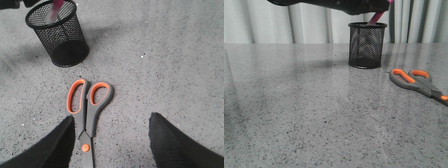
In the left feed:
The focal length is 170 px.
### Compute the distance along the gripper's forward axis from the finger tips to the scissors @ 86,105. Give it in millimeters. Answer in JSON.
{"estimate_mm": 142}

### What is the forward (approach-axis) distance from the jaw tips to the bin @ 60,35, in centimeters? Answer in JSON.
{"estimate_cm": 20.3}

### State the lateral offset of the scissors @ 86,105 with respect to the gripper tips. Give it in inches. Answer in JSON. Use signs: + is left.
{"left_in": 1.6}

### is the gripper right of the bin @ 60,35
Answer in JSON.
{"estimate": true}

